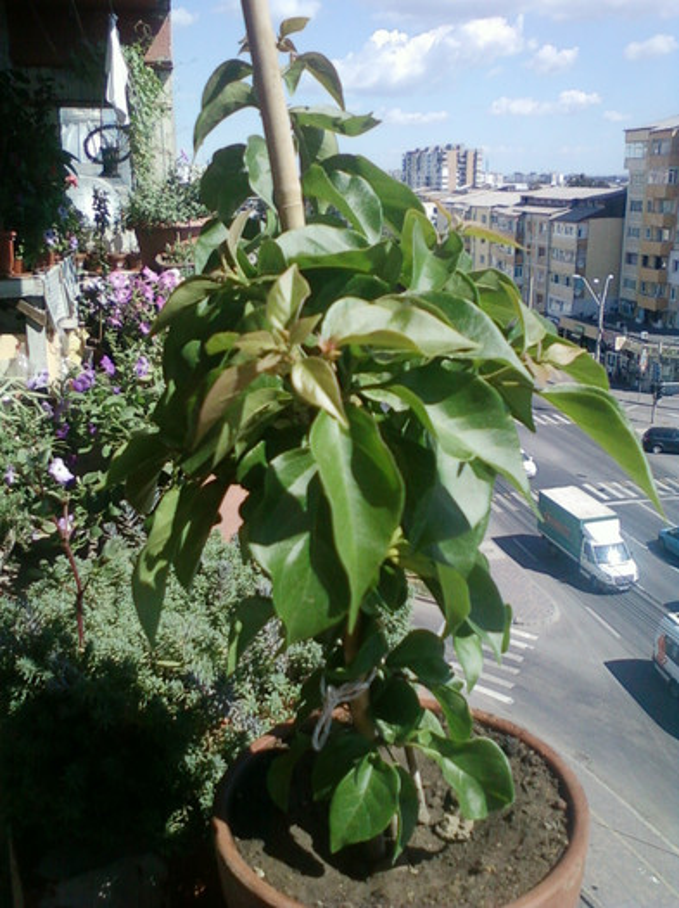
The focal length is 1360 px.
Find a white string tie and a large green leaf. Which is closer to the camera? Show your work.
White string tie: at (334, 703), depth ≈ 103.2 cm
Large green leaf: at (358, 495), depth ≈ 81.0 cm
Comparison: 81.0 < 103.2
Closer: large green leaf
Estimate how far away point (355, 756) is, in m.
1.049
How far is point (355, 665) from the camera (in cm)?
101.7
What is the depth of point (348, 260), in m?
0.907
